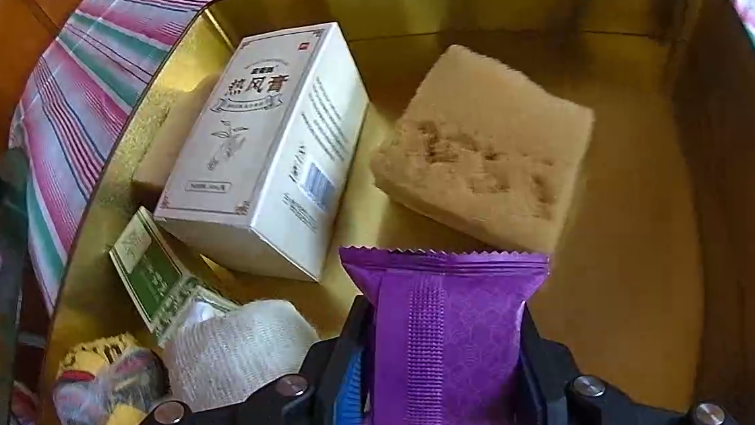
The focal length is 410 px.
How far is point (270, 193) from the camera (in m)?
0.13
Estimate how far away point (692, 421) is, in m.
0.06
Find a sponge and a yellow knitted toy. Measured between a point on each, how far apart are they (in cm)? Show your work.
Sponge: pixel (487, 151), depth ≈ 13.9 cm
Yellow knitted toy: pixel (102, 374), depth ≈ 11.2 cm
Difference in the image plane ≈ 17.1 cm
Depth difference = 13.9 - 11.2 = 2.7 cm
Distance = √(difference in the image plane² + depth difference²) = √(17.1² + 2.7²) = 17.3 cm
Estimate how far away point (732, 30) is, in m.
0.12
